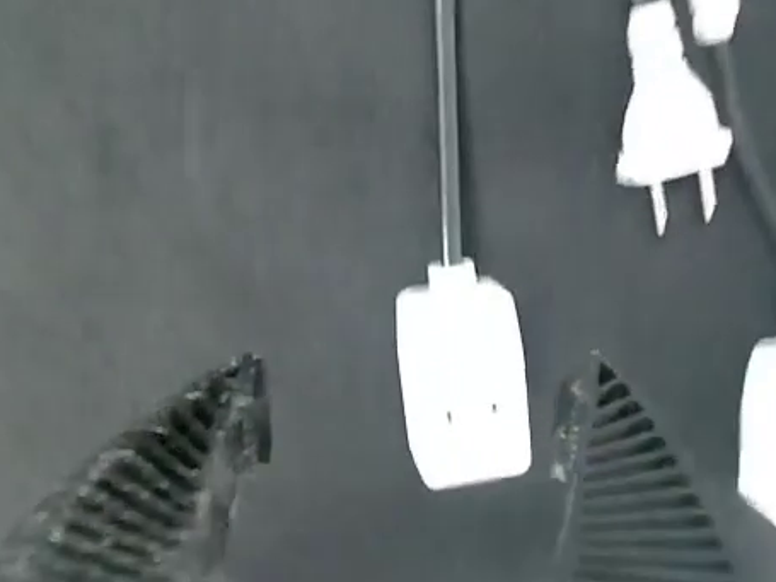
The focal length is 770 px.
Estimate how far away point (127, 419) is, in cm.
21.7
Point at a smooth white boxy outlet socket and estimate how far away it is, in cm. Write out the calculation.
Position in the image: (457, 325)
Endpoints: (449, 267), (476, 482)
Apparent size = √((476 - 449)² + (482 - 267)²) = 217 px
True size ≈ 5.9 cm
Depth = focal length × true size / apparent size = 770 × 5.9 / 217 = 20.9 cm
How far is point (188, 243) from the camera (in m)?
0.202
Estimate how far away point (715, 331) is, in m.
0.222
